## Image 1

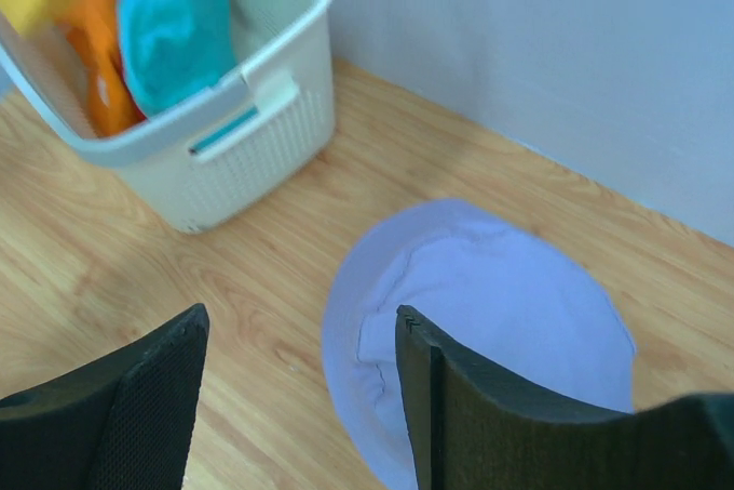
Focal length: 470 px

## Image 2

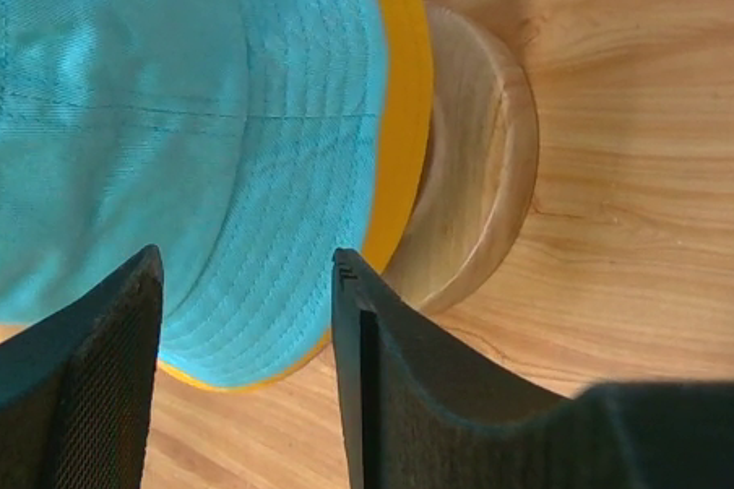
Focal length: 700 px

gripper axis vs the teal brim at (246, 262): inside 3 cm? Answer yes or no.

No

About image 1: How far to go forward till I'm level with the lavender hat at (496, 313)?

4.7 cm

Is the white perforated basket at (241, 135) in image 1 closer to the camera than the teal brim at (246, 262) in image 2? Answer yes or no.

No

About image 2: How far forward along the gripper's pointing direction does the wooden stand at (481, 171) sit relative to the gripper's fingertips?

11.1 cm

